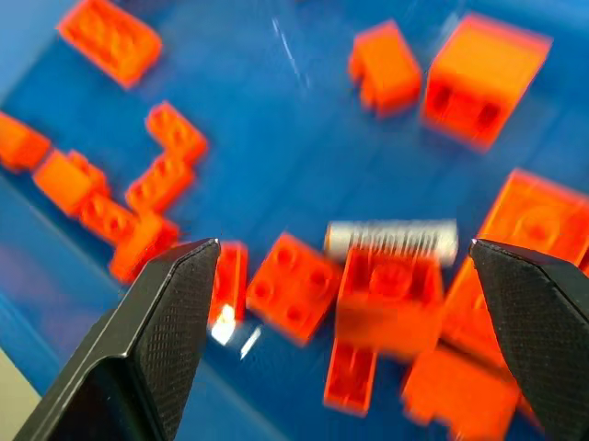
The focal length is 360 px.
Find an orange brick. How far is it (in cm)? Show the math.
Pixel: (483, 71)
Opposite edges: (440, 50), (519, 100)
Apparent span = √((519 − 440)² + (100 − 50)²) = 93 px
True span ≈ 3.6 cm
Depth = focal length × true span ÷ apparent span = 360 × 3.6 ÷ 93 = 13.9 cm
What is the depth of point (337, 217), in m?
0.165
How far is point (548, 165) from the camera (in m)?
0.150
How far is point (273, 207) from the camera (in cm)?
17.4
